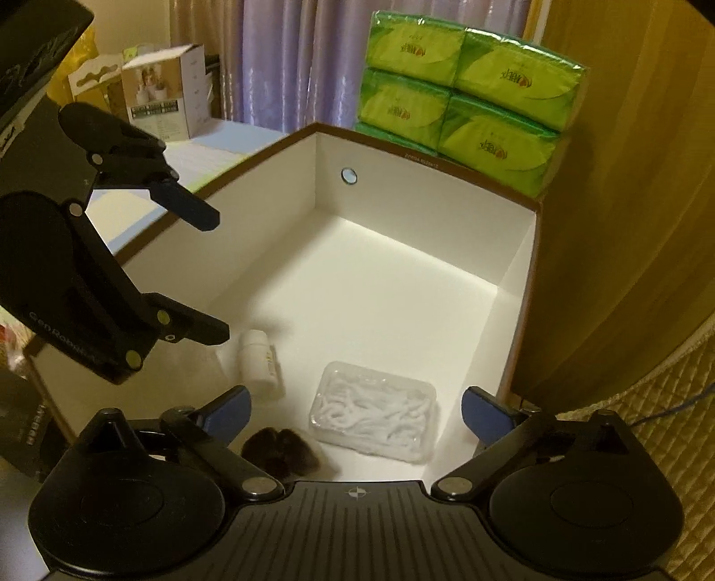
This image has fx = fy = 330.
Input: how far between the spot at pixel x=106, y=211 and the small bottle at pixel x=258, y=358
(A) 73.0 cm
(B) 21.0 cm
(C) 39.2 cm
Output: C
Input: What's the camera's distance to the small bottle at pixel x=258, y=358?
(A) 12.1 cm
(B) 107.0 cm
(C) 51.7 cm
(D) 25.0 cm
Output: D
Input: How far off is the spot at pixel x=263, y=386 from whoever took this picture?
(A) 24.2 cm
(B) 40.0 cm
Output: A
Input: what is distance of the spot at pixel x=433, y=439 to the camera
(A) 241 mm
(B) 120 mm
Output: A
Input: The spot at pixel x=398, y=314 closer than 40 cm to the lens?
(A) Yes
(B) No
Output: A
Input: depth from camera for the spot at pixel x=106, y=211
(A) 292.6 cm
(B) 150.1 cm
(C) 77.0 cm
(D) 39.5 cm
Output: D
